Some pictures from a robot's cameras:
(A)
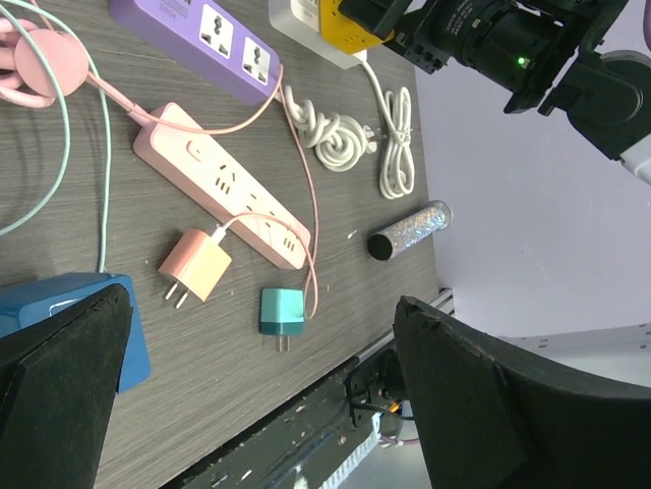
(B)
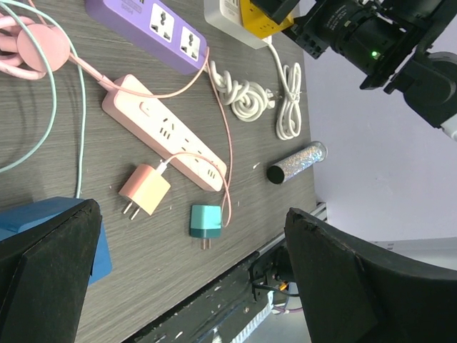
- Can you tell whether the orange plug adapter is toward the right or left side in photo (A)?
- Left.
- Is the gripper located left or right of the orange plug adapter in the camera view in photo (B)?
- Right.
